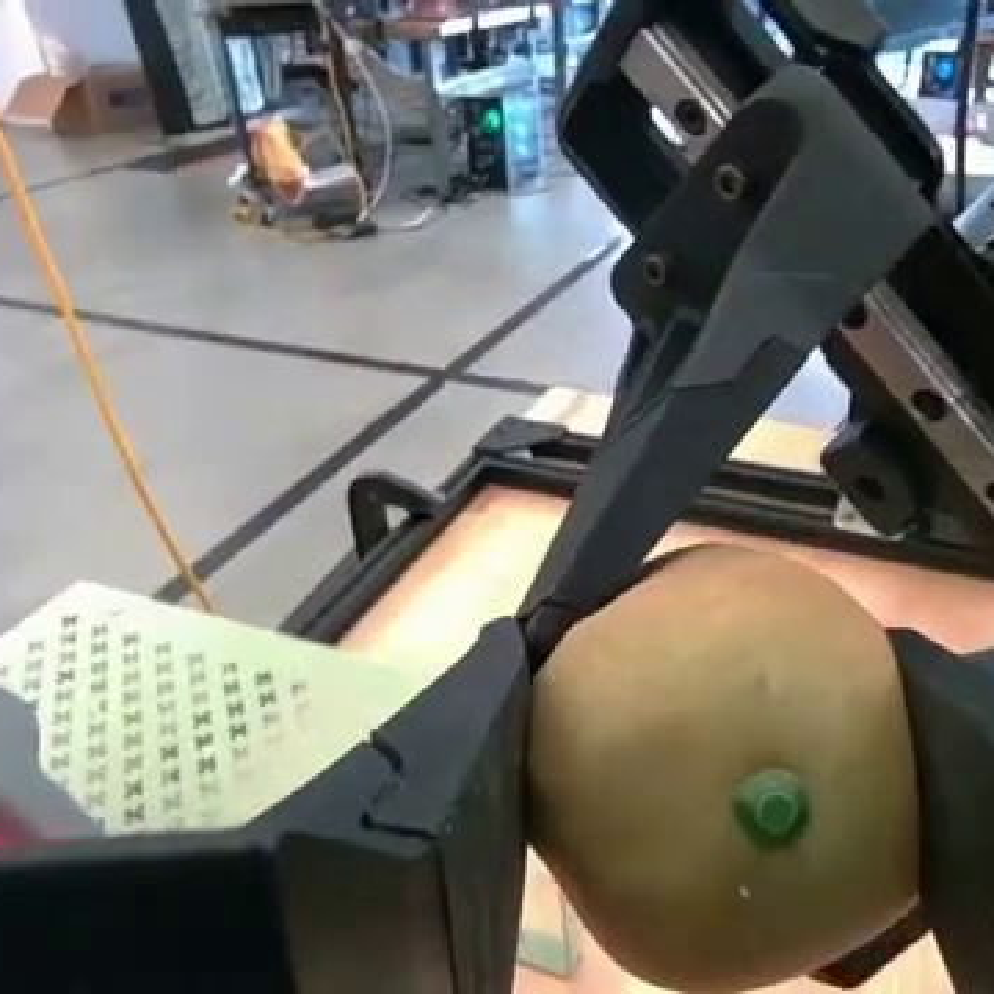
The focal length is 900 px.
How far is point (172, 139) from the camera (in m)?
5.66
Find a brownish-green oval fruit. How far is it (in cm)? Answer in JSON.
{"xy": [722, 757], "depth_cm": 9.0}
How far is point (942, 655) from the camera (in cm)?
9.7
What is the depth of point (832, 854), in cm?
8.9
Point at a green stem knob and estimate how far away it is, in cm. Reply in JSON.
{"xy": [771, 802], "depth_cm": 8.6}
